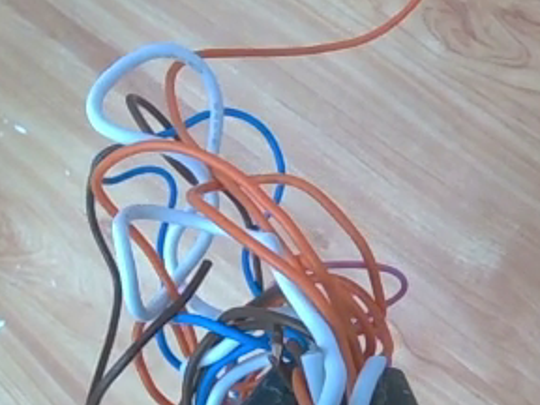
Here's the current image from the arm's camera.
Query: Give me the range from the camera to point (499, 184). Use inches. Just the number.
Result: 11.6
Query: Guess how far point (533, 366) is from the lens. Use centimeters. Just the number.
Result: 28.4
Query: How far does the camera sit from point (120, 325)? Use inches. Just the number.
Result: 15.1
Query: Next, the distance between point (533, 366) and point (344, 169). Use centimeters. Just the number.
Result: 10.8
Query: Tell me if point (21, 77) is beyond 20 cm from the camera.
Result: yep
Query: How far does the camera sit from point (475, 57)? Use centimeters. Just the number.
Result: 30.4
